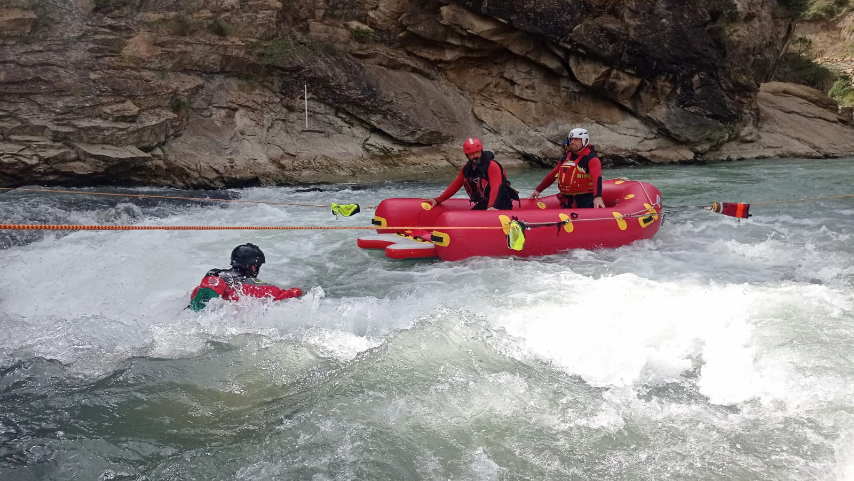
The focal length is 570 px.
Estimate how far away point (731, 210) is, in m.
4.887
